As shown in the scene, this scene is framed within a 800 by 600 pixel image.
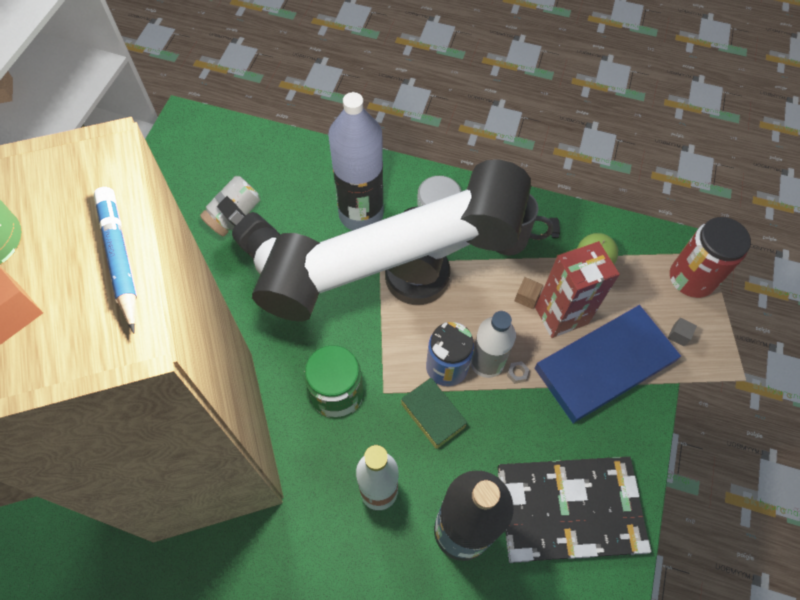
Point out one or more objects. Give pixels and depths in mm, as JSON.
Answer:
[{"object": "bottle", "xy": [357, 164], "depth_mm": 1123}, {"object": "jar", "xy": [238, 197], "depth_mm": 1198}]

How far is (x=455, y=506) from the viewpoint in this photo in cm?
83.8

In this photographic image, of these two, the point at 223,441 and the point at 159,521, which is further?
the point at 159,521

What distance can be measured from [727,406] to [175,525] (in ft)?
5.136

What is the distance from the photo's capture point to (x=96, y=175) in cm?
62.7

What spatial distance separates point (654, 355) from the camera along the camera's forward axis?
1169 millimetres

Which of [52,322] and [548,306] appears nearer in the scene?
[52,322]

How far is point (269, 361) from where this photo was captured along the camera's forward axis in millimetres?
1191

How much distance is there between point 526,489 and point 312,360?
0.395 m

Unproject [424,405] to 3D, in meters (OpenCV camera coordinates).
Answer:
(0.040, 0.174, 1.125)

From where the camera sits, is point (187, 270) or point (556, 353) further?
point (556, 353)

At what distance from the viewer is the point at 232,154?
138.8cm

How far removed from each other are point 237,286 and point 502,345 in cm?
50.7

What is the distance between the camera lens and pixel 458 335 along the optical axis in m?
1.084

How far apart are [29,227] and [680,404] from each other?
1780 millimetres

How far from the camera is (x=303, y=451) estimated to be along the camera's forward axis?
1.122 meters

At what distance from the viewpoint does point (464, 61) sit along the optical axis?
8.223 ft

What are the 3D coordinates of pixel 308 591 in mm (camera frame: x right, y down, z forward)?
(-138, 439, 1028)
